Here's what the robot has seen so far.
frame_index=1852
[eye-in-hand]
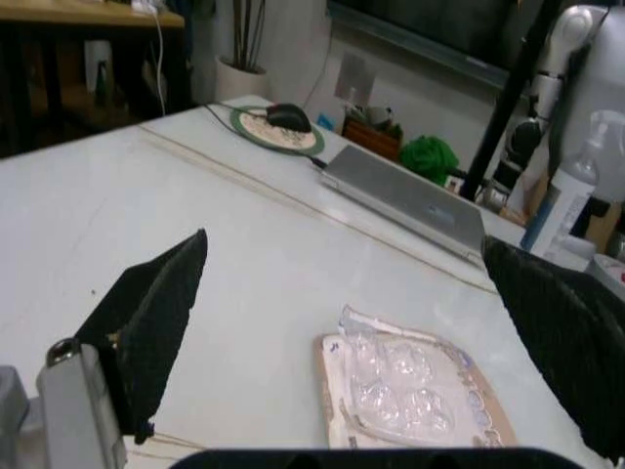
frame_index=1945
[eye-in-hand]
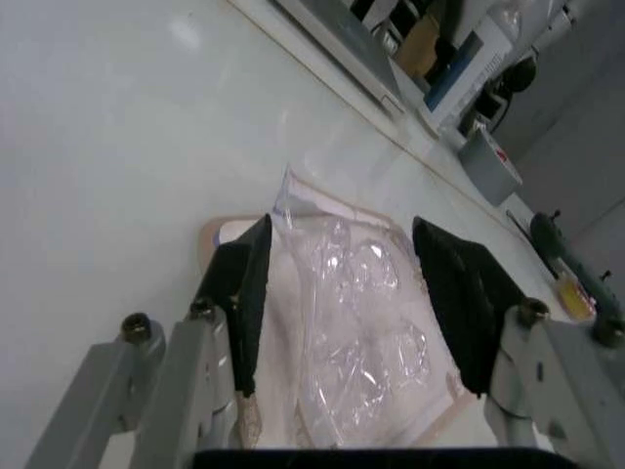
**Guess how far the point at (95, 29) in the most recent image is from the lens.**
168 mm

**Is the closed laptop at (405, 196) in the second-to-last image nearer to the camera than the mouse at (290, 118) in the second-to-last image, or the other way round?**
the closed laptop

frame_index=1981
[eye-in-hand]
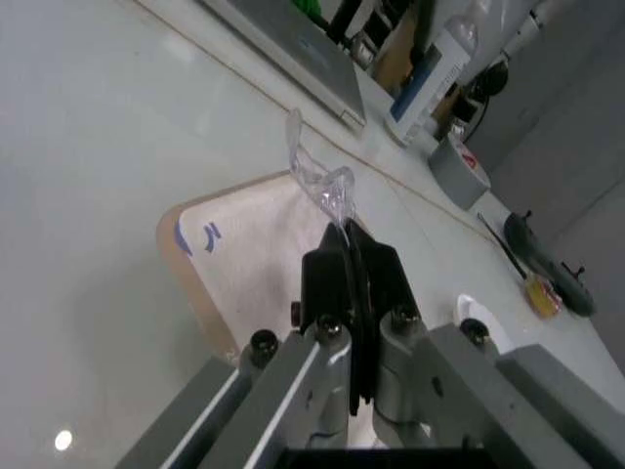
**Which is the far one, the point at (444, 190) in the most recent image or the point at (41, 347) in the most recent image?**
the point at (444, 190) in the most recent image

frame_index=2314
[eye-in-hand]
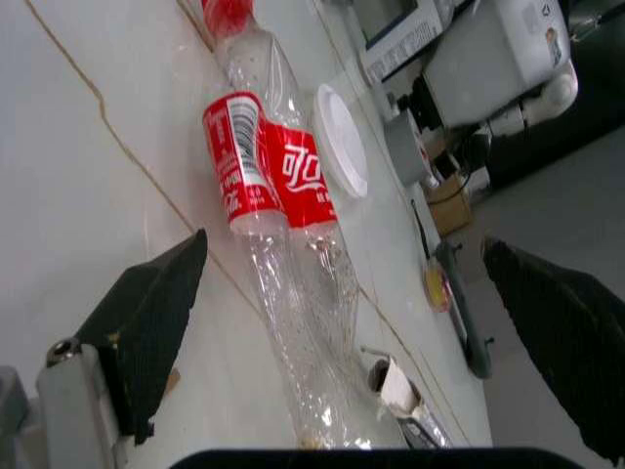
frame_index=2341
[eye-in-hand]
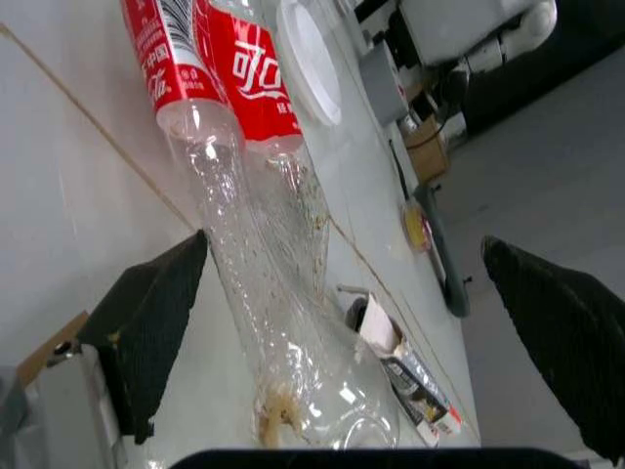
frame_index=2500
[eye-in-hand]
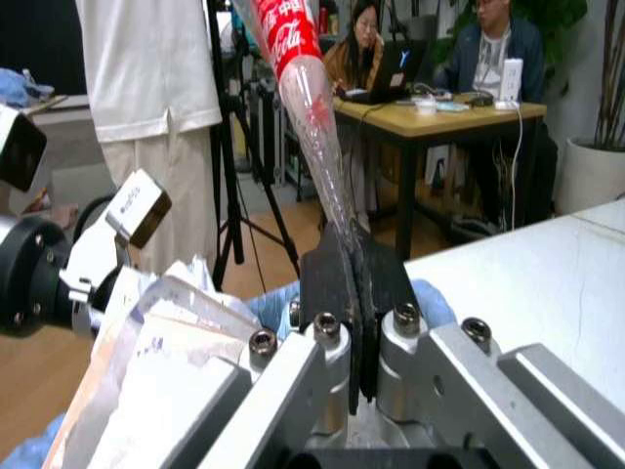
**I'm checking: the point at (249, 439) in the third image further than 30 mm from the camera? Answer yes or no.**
yes

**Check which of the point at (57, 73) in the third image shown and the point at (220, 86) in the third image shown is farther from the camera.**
the point at (220, 86) in the third image shown

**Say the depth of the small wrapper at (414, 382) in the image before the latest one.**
264 mm

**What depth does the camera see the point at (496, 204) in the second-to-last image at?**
1340 mm

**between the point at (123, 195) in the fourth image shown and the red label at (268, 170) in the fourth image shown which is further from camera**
the red label at (268, 170) in the fourth image shown

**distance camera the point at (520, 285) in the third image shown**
538 mm

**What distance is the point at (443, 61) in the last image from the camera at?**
2470 mm

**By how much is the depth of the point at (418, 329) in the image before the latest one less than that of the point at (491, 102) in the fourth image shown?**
339 mm

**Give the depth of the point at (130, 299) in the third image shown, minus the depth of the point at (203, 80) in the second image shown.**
-49 mm

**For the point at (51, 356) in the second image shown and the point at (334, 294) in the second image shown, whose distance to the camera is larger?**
the point at (334, 294) in the second image shown

